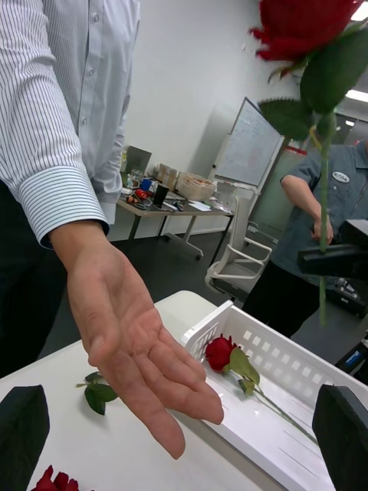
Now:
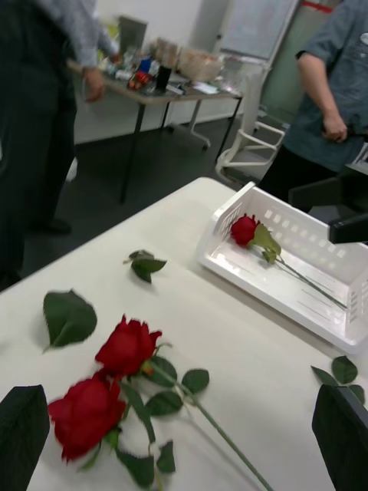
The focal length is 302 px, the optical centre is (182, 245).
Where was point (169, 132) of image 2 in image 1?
[165, 240]
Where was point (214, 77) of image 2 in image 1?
[208, 197]
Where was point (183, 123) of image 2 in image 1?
[179, 233]
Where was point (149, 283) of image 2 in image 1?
[101, 415]
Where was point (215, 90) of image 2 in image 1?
[208, 208]
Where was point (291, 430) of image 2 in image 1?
out of view
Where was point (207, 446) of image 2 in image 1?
out of view
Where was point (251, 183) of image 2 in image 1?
[229, 302]
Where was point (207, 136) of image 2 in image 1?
[200, 247]
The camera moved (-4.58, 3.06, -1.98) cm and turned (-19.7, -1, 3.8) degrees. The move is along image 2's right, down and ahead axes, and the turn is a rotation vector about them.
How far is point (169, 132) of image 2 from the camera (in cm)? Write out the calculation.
Match in image 1: (165, 240)
Lens distortion: small
Corrected for the turn = (165, 240) rotated by (19.7, 1, -3.8) degrees = (165, 132)
Parallax in x = 165 − 169 = -4 px, too small to triangulate
Depth ≈ 354.0 cm
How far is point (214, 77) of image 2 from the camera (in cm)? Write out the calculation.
Match in image 1: (208, 197)
Lens distortion: small
Corrected for the turn = (208, 197) rotated by (19.7, 1, -3.8) degrees = (210, 77)
Parallax in x = 210 − 214 = -4 px, too small to triangulate
Depth ≈ 270.5 cm
